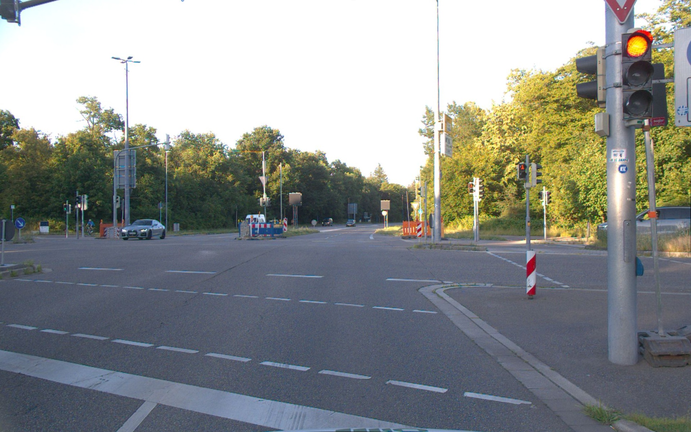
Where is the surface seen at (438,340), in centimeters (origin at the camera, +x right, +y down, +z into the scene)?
(105, 148, 702)

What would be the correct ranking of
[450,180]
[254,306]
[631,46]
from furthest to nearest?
[450,180]
[254,306]
[631,46]

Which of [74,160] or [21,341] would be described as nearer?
[21,341]

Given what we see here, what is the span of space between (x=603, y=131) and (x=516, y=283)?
22.3ft

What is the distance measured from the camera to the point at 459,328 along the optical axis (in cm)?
776

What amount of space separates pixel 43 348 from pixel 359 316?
13.5 feet

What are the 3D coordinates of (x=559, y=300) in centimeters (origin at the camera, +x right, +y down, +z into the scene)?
(356, 142, 992)

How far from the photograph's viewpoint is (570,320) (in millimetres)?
8110

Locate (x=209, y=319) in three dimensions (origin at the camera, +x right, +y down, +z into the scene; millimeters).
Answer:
(-2020, 1463, 8305)

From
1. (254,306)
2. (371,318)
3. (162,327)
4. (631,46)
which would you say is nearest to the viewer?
(631,46)

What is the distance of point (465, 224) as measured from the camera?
187ft

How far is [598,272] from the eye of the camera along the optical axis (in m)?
14.1

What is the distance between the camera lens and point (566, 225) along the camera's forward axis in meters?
44.0

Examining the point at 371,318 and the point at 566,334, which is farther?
the point at 371,318

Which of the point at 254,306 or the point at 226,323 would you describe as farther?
the point at 254,306

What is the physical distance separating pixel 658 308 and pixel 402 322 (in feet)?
13.4

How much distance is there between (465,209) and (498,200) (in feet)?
20.8

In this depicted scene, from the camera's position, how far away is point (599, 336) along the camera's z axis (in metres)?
7.07

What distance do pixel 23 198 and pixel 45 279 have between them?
57878 mm

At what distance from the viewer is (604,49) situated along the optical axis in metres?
6.24

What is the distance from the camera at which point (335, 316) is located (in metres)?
8.58

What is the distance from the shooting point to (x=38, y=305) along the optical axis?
9.85 meters

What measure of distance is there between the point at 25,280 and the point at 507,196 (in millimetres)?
54329
